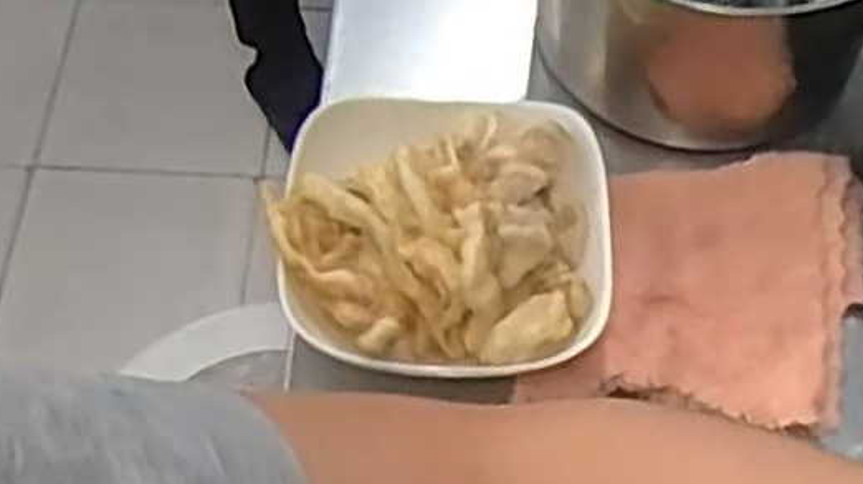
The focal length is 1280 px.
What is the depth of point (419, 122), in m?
0.564
